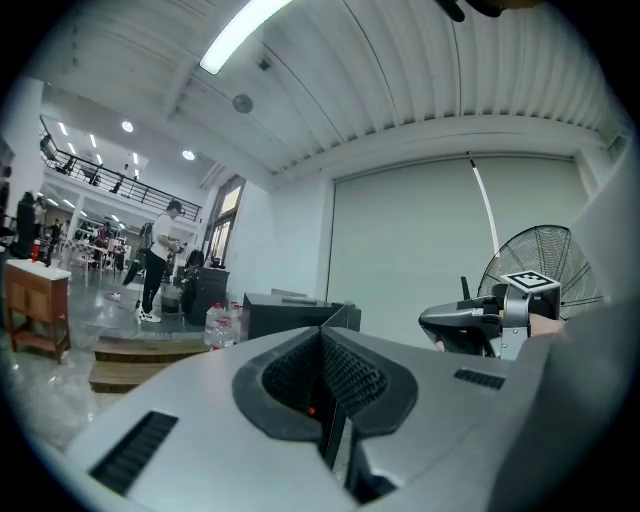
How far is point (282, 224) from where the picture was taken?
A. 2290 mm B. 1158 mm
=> A. 2290 mm
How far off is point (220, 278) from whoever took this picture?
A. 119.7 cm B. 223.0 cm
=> B. 223.0 cm
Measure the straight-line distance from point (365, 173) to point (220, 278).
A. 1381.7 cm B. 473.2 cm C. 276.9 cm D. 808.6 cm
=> C. 276.9 cm
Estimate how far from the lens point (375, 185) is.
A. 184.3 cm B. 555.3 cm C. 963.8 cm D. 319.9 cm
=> A. 184.3 cm
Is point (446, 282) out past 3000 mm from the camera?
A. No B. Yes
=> A. No
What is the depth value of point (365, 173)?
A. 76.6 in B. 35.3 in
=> A. 76.6 in
